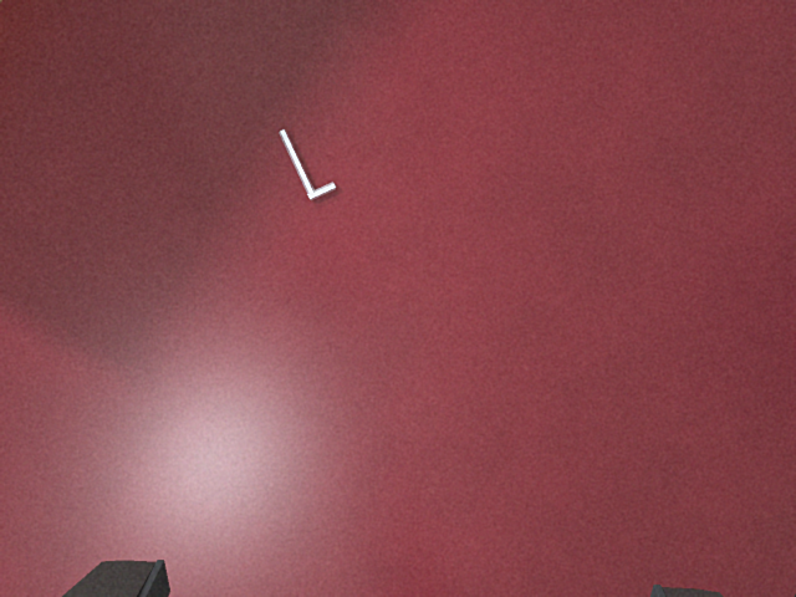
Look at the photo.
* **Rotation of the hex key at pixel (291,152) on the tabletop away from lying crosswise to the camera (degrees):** 66
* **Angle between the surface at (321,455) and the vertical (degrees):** 90
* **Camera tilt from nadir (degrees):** 12
